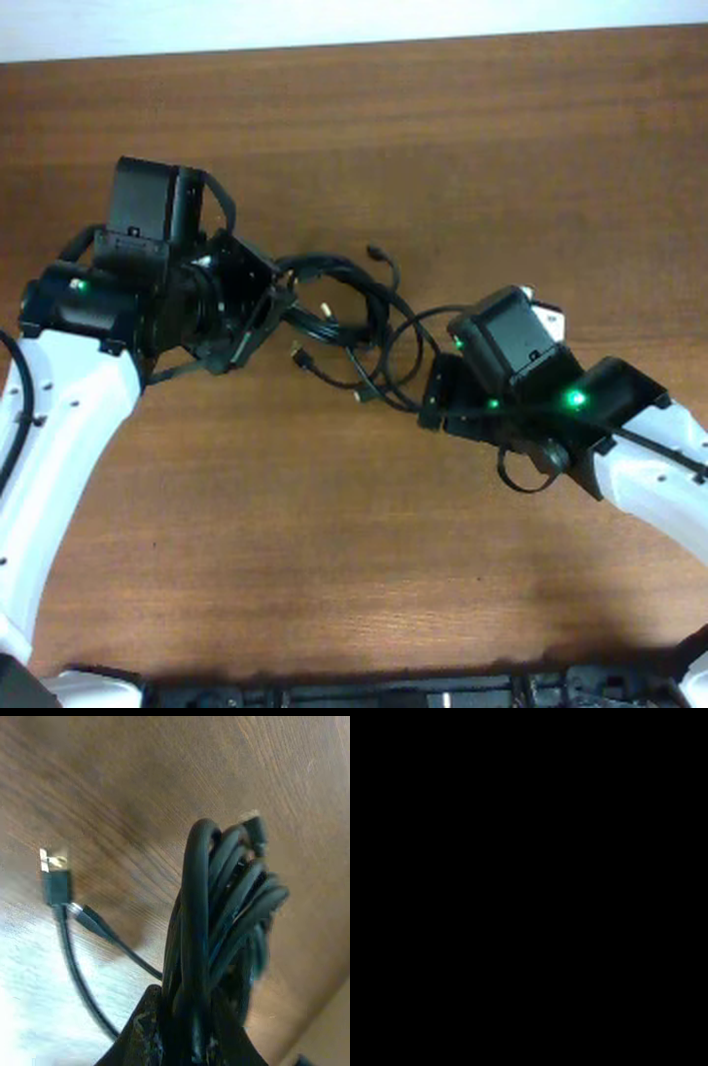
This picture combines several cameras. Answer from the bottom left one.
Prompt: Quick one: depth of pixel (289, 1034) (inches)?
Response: 30.6 inches

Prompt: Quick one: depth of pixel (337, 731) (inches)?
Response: 13.7 inches

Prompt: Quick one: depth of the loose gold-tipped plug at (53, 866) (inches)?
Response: 9.7 inches

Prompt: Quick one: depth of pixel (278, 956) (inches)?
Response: 20.9 inches

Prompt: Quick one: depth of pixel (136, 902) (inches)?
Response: 12.0 inches

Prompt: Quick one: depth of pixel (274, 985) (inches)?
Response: 22.9 inches

